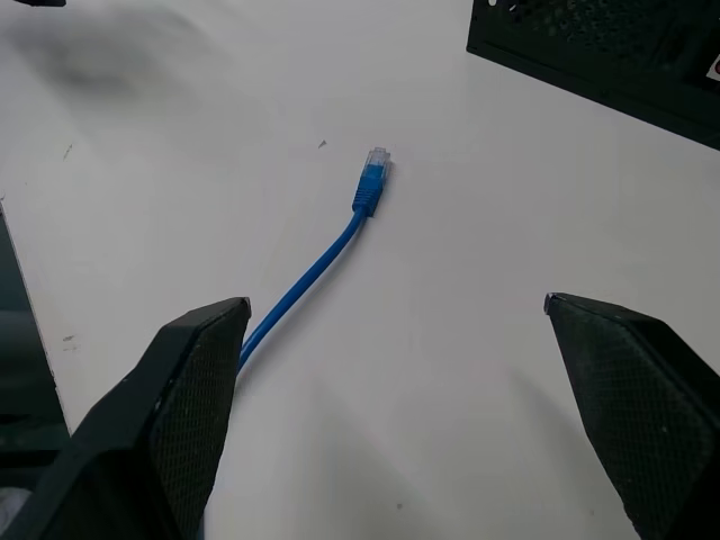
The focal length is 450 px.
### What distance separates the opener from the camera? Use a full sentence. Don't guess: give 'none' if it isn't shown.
none

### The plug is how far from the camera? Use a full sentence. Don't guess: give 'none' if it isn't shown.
The camera sees the plug at a depth of 22.6 centimetres.

